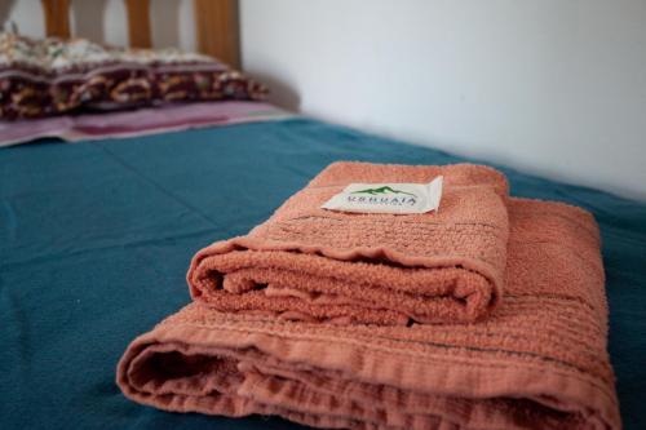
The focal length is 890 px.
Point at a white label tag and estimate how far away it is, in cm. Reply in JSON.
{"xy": [388, 198], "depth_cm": 60.9}
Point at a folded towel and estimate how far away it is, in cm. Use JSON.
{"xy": [368, 253], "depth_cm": 50.3}
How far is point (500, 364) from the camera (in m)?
0.464
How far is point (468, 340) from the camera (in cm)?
48.2
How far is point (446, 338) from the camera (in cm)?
48.4
